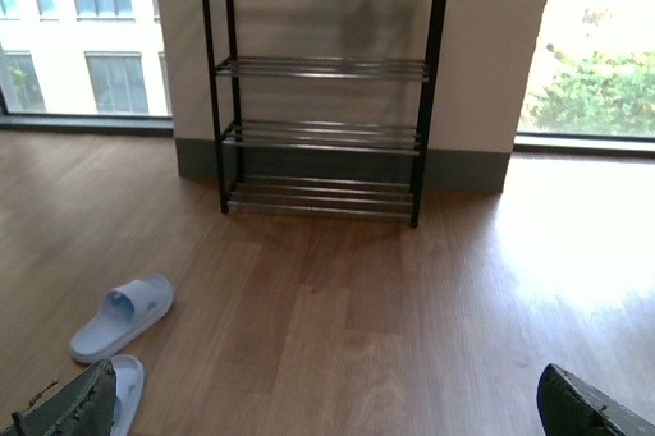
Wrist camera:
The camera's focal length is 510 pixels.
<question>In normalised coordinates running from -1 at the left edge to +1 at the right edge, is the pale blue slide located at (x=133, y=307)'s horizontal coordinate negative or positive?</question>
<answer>negative</answer>
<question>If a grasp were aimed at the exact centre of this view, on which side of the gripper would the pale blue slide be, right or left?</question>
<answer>left</answer>
